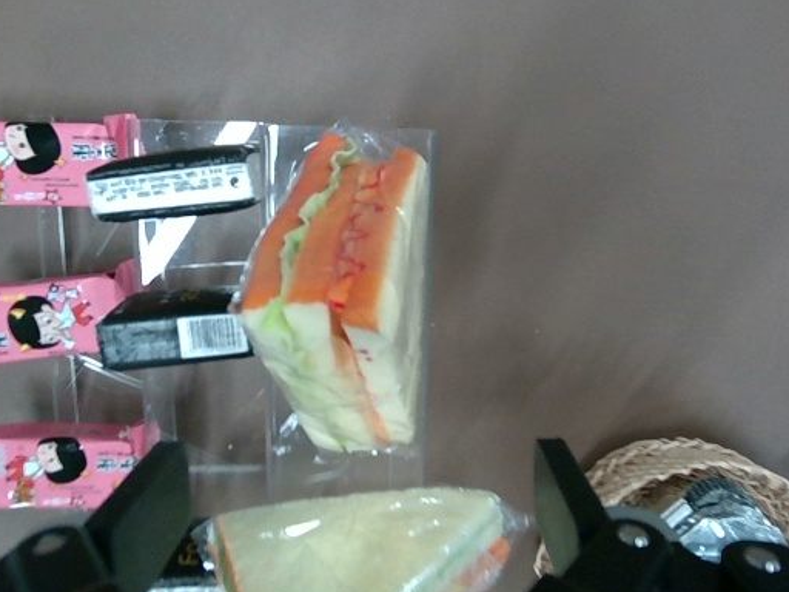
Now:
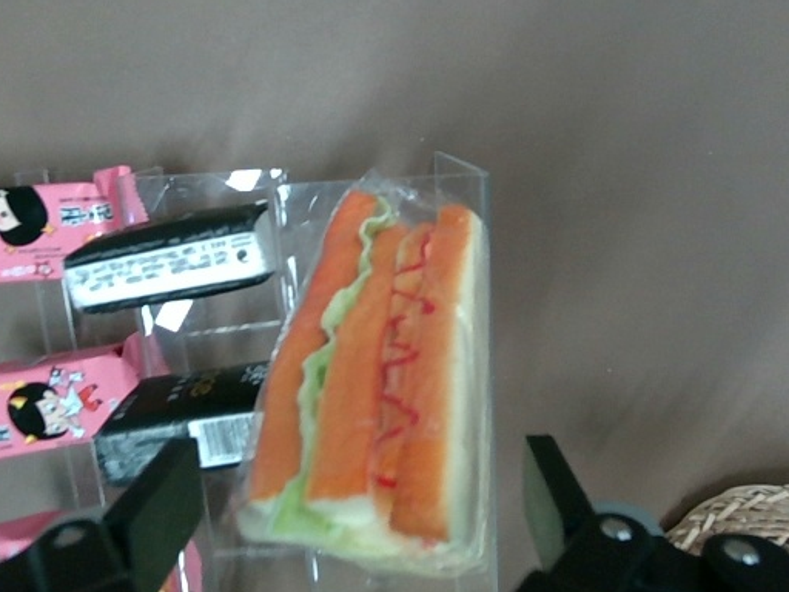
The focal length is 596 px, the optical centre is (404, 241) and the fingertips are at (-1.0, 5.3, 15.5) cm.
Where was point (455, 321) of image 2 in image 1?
[398, 216]
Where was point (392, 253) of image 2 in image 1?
[355, 178]
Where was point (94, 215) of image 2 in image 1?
[102, 152]
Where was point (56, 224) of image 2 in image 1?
[67, 157]
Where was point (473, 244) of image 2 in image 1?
[418, 175]
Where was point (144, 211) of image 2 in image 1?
[144, 154]
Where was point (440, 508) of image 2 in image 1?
[374, 310]
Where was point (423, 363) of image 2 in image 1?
[371, 238]
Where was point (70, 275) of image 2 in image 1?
[90, 187]
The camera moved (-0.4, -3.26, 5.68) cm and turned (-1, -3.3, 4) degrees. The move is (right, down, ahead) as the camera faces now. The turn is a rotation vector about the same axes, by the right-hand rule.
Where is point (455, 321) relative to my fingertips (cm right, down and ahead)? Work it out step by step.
In image 1: (398, 216)
Lens distortion: small
Without the rotation = (398, 216) rotated by (1, 3.3, -4) degrees = (430, 205)
Parallax in y = 205 - 321 = -116 px
Pixels from centre = 205 - 241 = -36 px
Depth = (focal length · move down - pixels from centre · move ahead) / parallax = (596 · (-3.26) - (-36) · 5.68) / (-116) = (-1942.96 - (-204.48)) / (-116) = -1738.48 / (-116) = 15.0 cm
Right of the camera = (x - centre x) · depth / focal length = (455 - 404) · 15.0 / 596 = 1.3 cm
Down from the camera = (y - centre y) · depth / focal length = (321 - 241) · 15.0 / 596 = 2.0 cm
Offset = (right, down, depth) - fingertips = (1.3, 2.0, 15.0) - (-1.0, 5.3, 15.5) = (2.3, -3.3, -0.5) cm
Between the fingers? no
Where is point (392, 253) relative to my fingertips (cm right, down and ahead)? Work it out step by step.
In image 1: (355, 178)
Lens distortion: small
Without the rotation = (355, 178) rotated by (1, 3.3, -4) degrees = (385, 170)
Parallax in y = 170 - 253 = -83 px
Pixels from centre = 170 - 241 = -71 px
Depth = (focal length · move down - pixels from centre · move ahead) / parallax = (596 · (-3.26) - (-71) · 5.68) / (-83) = (-1942.96 - (-403.28)) / (-83) = -1539.68 / (-83) = 18.6 cm
Right of the camera = (x - centre x) · depth / focal length = (392 - 404) · 18.6 / 596 = -0.4 cm
Down from the camera = (y - centre y) · depth / focal length = (253 - 241) · 18.6 / 596 = 0.4 cm
Offset = (right, down, depth) - fingertips = (-0.4, 0.4, 18.6) - (-1.0, 5.3, 15.5) = (0.6, -4.9, 3.1) cm
Between the fingers? no
